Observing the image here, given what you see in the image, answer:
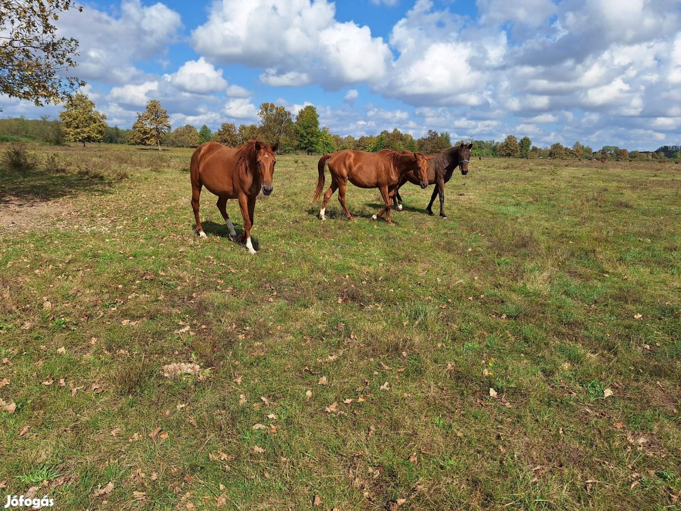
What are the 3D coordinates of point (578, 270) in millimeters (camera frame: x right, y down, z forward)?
(6485, 419, 8602)

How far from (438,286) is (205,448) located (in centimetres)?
570

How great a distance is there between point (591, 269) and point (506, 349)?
17.9ft

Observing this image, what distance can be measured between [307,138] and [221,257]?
7050 cm

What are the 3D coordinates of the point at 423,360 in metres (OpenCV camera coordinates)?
(1.32, 1.67, 5.00)

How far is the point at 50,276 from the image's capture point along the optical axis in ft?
21.9

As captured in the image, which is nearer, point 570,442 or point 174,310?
point 570,442

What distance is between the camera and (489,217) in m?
14.4

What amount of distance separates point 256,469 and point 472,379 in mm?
3178

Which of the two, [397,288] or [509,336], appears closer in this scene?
[509,336]

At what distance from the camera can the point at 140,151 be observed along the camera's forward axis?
5059cm

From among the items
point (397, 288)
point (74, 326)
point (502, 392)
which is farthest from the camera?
point (397, 288)

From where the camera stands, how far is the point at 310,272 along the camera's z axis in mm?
7996

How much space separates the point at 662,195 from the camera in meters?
20.1

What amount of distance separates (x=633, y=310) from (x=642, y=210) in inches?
517

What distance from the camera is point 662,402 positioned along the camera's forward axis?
4.28 m

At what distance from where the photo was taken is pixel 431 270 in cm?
838

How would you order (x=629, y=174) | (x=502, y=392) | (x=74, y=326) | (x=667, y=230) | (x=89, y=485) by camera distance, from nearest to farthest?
(x=89, y=485) → (x=502, y=392) → (x=74, y=326) → (x=667, y=230) → (x=629, y=174)

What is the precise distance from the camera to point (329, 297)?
6898 millimetres

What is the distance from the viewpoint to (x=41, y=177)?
703 inches

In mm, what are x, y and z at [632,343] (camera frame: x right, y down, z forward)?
(5082, 1532, 5477)

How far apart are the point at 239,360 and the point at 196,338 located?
981 millimetres

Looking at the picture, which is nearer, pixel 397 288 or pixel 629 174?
pixel 397 288
